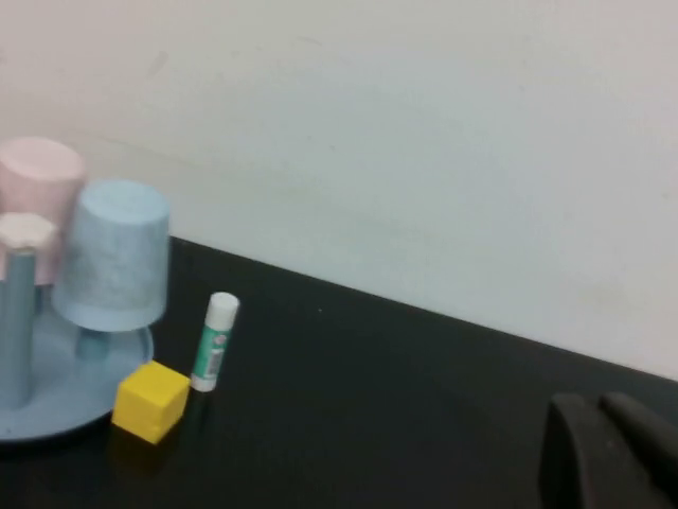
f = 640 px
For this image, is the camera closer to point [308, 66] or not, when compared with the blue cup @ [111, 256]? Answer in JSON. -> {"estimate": false}
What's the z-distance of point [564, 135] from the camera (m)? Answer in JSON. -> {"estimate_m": 0.551}
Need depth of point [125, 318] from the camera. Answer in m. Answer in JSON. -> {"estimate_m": 0.394}
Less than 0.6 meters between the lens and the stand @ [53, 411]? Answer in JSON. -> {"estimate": true}
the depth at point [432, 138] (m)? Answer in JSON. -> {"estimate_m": 0.558}
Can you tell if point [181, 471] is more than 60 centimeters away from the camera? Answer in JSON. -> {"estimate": false}
